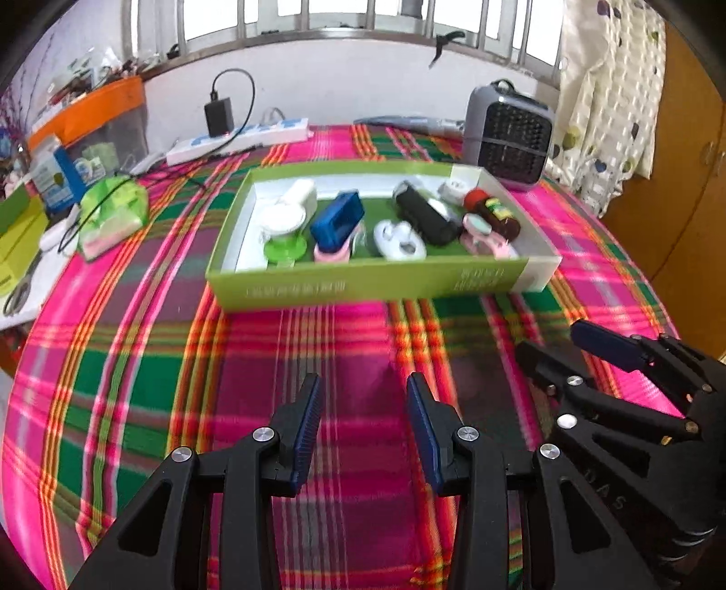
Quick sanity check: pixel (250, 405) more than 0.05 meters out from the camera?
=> yep
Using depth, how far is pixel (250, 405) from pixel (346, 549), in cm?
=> approx. 9 centimeters
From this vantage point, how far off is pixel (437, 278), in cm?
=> approx. 16 centimeters
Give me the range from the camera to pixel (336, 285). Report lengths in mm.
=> approx. 160 millimeters
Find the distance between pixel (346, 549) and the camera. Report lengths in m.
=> approx. 0.09 meters
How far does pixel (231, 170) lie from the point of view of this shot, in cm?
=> approx. 31 centimeters
